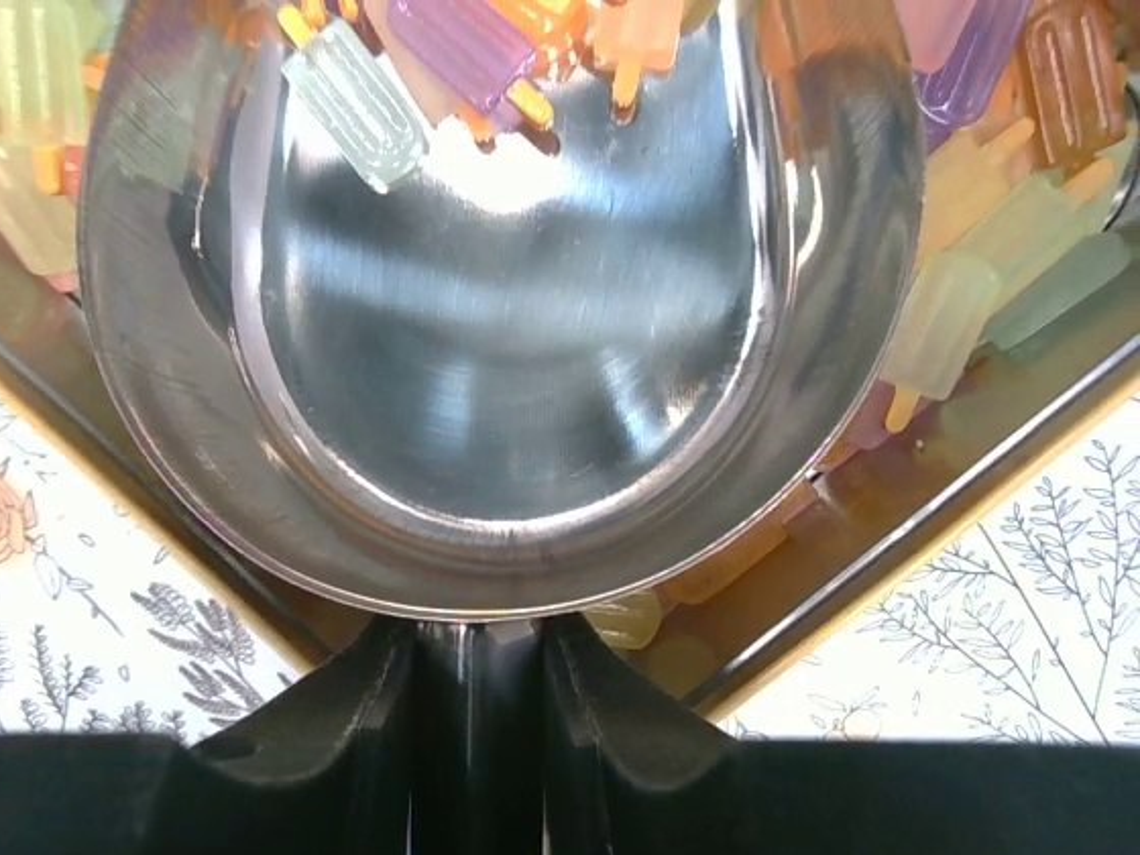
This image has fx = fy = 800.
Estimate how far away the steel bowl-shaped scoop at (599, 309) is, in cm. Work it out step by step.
Actual size: about 11.0 cm
Edge pixels: (88, 309), (894, 309)
Size in pixels = 894 - 88 = 806 px
Depth = focal length * actual size / size in pixels = 800 * 11.0 / 806 = 10.9 cm
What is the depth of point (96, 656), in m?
0.202
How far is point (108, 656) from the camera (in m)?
0.202
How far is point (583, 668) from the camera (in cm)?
9.9
